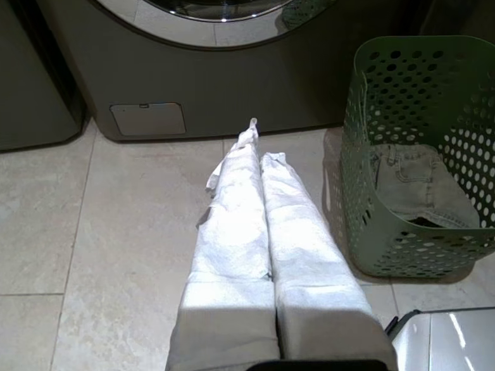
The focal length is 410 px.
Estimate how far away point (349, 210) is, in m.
0.75
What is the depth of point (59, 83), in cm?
87.2
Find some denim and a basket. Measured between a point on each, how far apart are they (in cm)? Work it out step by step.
Denim: at (421, 194), depth ≈ 76.7 cm
Basket: at (438, 87), depth ≈ 78.4 cm
Offset in the image plane ≈ 20.9 cm
Depth offset = 78.4 - 76.7 = 1.7 cm
Straight-line distance = √(offset in the image plane² + depth offset²) = √(20.9² + 1.7²) = 21.0 cm
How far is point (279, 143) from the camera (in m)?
0.96
